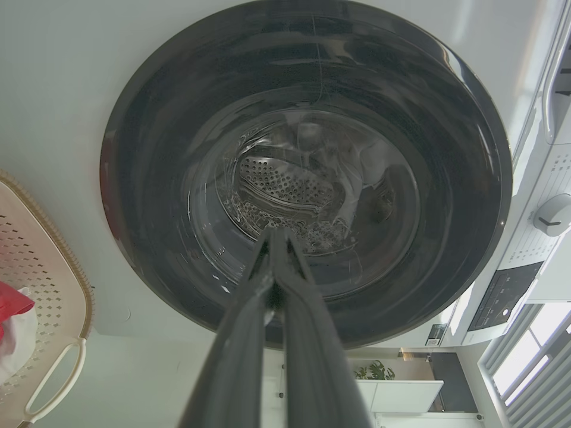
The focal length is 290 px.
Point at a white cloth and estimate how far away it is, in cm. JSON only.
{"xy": [11, 354], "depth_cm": 39.3}
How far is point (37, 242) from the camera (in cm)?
38.0
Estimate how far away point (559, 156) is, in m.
0.329
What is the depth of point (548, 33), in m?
0.257
